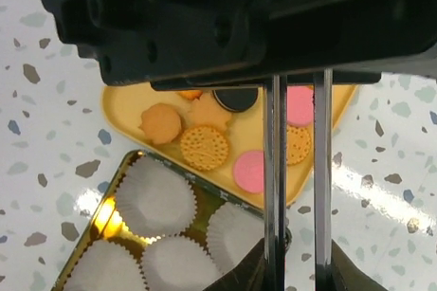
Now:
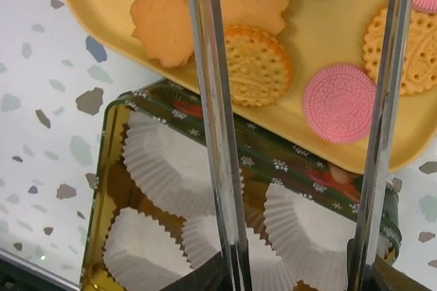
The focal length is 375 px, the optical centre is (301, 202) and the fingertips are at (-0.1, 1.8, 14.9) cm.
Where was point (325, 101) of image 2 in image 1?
[246, 169]
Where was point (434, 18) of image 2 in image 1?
[298, 129]
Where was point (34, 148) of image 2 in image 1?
[22, 202]
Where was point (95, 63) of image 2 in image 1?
[100, 144]
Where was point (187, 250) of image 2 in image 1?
[144, 269]
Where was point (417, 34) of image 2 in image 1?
[291, 136]
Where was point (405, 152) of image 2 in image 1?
[289, 198]
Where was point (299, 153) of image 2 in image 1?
[231, 195]
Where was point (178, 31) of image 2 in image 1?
[168, 126]
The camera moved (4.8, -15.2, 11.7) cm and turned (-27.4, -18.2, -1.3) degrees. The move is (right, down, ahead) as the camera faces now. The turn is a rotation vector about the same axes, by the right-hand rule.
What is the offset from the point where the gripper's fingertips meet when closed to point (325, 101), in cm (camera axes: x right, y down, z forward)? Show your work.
In image 1: (246, 169)
Lens distortion: small
Without the rotation = (246, 169) rotated by (27.4, 18.2, 1.3) degrees = (373, -39)
Shift in y = -39 - 101 = -140 px
Pixels from centre = -39 - 202 = -241 px
Depth = (focal length × move down - pixels from centre × move ahead) / shift = (375 × (-15.2) - (-241) × 11.7) / (-140) = (-5700 - (-2819.7)) / (-140) = -2880.3 / (-140) = 20.6 cm
Right of the camera = (x - centre x) × depth / focal length = (325 - 301) × 20.6 / 375 = 1.3 cm
Down from the camera = (y - centre y) × depth / focal length = (101 - 202) × 20.6 / 375 = -5.5 cm
From the fingertips = (right, down, depth) - fingertips = (1.3, -5.5, 20.6) - (-0.1, 1.8, 14.9) = (1.4, -7.3, 5.7) cm
Would closing now pinch that exact spot? no
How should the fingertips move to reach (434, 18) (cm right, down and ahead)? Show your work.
In image 1: (298, 129)
Lens distortion: small
Without the rotation = (298, 129) rotated by (27.4, 18.2, 1.3) degrees = (444, -108)
Shift in y = -108 - 18 = -126 px
Pixels from centre = -108 - 202 = -310 px
Depth = (focal length × move down - pixels from centre × move ahead) / shift = (375 × (-15.2) - (-310) × 11.7) / (-126) = (-5700 - (-3627)) / (-126) = -2073 / (-126) = 16.5 cm
Right of the camera = (x - centre x) × depth / focal length = (434 - 301) × 16.5 / 375 = 5.9 cm
Down from the camera = (y - centre y) × depth / focal length = (18 - 202) × 16.5 / 375 = -8.1 cm
From the fingertips = (right, down, depth) - fingertips = (5.9, -8.1, 16.5) - (-0.1, 1.8, 14.9) = (6.0, -9.9, 1.6) cm
Would closing now pinch that exact spot? no
